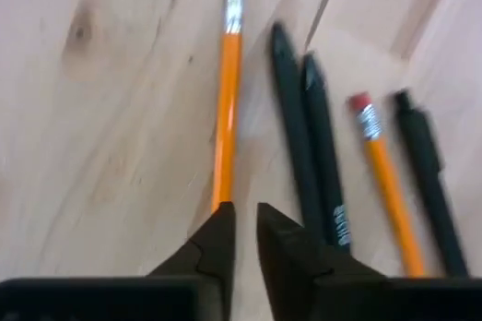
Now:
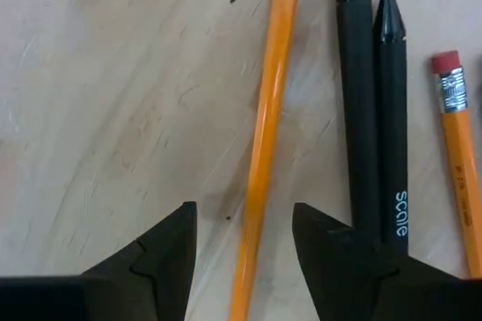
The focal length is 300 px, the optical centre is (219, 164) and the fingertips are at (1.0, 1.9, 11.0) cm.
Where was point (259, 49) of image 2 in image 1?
[214, 97]
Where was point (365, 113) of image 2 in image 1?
[302, 144]
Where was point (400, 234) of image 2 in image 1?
[341, 244]
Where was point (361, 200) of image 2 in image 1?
[307, 215]
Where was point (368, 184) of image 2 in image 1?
[311, 202]
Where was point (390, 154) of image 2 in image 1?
[326, 176]
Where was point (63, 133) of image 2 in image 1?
[49, 174]
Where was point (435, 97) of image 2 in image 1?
[358, 127]
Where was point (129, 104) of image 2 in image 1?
[108, 145]
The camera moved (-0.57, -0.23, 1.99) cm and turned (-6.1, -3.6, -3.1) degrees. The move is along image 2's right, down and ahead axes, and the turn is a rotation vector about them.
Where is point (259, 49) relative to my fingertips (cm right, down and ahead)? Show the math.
Same point in image 1: (214, 97)
Lens distortion: small
With the camera's turn undone = (214, 97) rotated by (6.1, 3.6, 3.1) degrees = (238, 63)
Disparity in x = 238 - 259 = -21 px
Pixels from centre = 238 - 219 = 19 px
Depth = (focal length * move right - pixels from centre * move ahead) / disparity = (300 * (-0.57) - 19 * 1.99) / (-21) = (-171 - 37.81) / (-21) = -208.81 / (-21) = 9.9 cm
Right of the camera = (x - centre x) * depth / focal length = (259 - 219) * 9.9 / 300 = 1.3 cm
Down from the camera = (y - centre y) * depth / focal length = (49 - 164) * 9.9 / 300 = -3.8 cm
From the fingertips = (right, down, depth) - fingertips = (1.3, -3.8, 9.9) - (1.0, 1.9, 11.0) = (0.3, -5.7, -1.1) cm
Between the fingers? no
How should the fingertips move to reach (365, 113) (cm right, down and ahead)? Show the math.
Same point in image 1: (302, 144)
Lens distortion: small
With the camera's turn undone = (302, 144) rotated by (6.1, 3.6, 3.1) degrees = (326, 116)
Disparity in x = 326 - 365 = -39 px
Pixels from centre = 326 - 219 = 107 px
Depth = (focal length * move right - pixels from centre * move ahead) / disparity = (300 * (-0.57) - 107 * 1.99) / (-39) = (-171 - 212.93) / (-39) = -383.93 / (-39) = 9.8 cm
Right of the camera = (x - centre x) * depth / focal length = (365 - 219) * 9.8 / 300 = 4.8 cm
Down from the camera = (y - centre y) * depth / focal length = (113 - 164) * 9.8 / 300 = -1.7 cm
From the fingertips = (right, down, depth) - fingertips = (4.8, -1.7, 9.8) - (1.0, 1.9, 11.0) = (3.8, -3.6, -1.2) cm
Between the fingers? no
